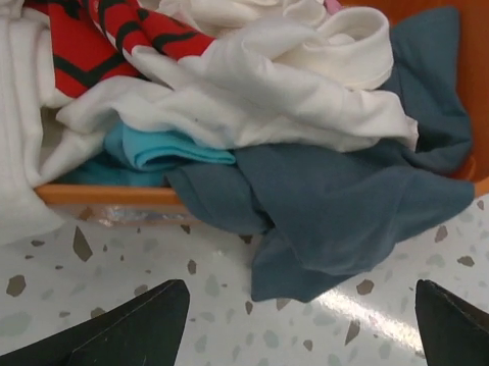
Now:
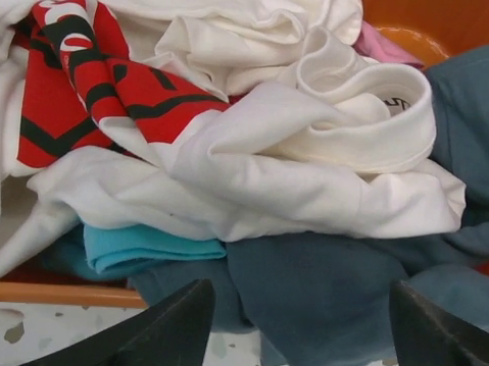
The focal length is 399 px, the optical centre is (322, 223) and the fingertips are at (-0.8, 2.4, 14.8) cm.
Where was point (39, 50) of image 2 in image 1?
[59, 4]
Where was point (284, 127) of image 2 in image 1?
[287, 38]
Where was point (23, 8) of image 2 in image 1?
out of view
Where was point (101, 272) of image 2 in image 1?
[142, 167]
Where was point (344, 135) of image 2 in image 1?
[328, 52]
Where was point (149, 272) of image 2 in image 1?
[180, 169]
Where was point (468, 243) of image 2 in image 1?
[423, 160]
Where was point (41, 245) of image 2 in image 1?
[76, 162]
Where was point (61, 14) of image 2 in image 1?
out of view
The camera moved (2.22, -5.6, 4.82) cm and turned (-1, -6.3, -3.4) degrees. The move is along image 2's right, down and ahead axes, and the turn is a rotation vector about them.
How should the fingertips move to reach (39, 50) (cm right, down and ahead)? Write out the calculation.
In image 1: (59, 4)
Lens distortion: small
With the camera's turn undone = (59, 4) rotated by (1, 6.3, 3.4) degrees = (128, -5)
Disparity in x = 128 - 39 = 89 px
Pixels from centre = 128 - 322 = -194 px
Depth = (focal length × move right - pixels from centre × move ahead) / disparity = (399 × 2.22 - (-194) × 4.82) / 89 = (885.78 - (-935.08)) / 89 = 1820.86 / 89 = 20.5 cm
Right of the camera ≈ -14.8 cm
Down from the camera ≈ -9.0 cm
From the fingertips = (right, down, depth) - fingertips = (-14.8, -9.0, 20.5) - (-0.8, 2.4, 14.8) = (-14.0, -11.4, 5.7) cm
Between the fingers? no
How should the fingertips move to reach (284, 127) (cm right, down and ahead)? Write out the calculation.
In image 1: (287, 38)
Lens distortion: small
With the camera's turn undone = (287, 38) rotated by (1, 6.3, 3.4) degrees = (342, 29)
Disparity in y = 29 - 127 = -98 px
Pixels from centre = 29 - 223 = -194 px
Depth = (focal length × move down - pixels from centre × move ahead) / disparity = (399 × (-5.6) - (-194) × 4.82) / (-98) = (-2234.4 - (-935.08)) / (-98) = -1299.32 / (-98) = 13.3 cm
Right of the camera = (x - centre x) × depth / focal length = (284 - 322) × 13.3 / 399 = -1.3 cm
Down from the camera = (y - centre y) × depth / focal length = (127 - 223) × 13.3 / 399 = -3.2 cm
From the fingertips = (right, down, depth) - fingertips = (-1.3, -3.2, 13.3) - (-0.8, 2.4, 14.8) = (-0.5, -5.6, -1.5) cm
Between the fingers? no
